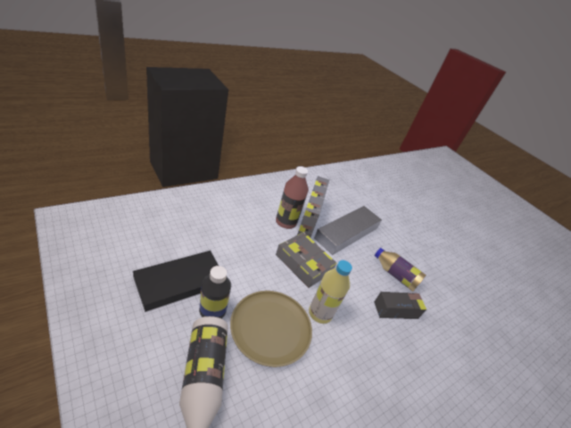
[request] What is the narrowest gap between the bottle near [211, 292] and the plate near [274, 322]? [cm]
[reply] 1.3
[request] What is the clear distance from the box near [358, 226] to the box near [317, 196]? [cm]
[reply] 1.0
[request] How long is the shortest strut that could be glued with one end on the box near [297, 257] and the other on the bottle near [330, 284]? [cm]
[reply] 3.8
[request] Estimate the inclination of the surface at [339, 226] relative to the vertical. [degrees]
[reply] 90
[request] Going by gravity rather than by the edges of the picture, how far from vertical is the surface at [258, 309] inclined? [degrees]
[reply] 90
